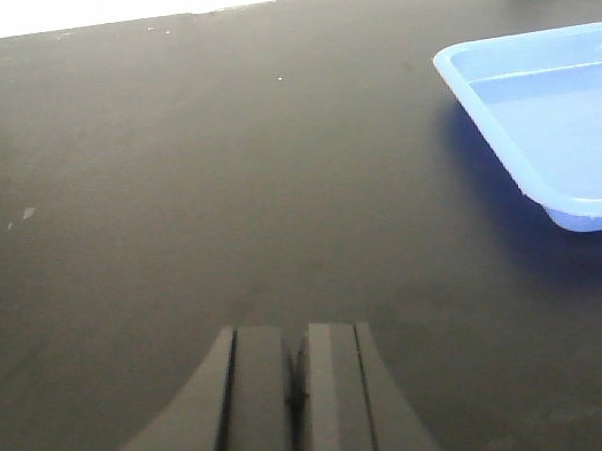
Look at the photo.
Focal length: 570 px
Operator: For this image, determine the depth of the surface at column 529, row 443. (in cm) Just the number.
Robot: 23
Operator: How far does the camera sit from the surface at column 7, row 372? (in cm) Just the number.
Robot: 29
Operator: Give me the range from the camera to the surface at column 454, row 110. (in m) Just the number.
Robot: 0.46
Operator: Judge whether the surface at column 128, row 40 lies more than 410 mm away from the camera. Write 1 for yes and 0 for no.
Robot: 1
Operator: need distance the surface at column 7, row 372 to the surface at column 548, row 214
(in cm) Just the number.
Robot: 31
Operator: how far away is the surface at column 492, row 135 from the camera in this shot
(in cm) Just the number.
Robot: 36
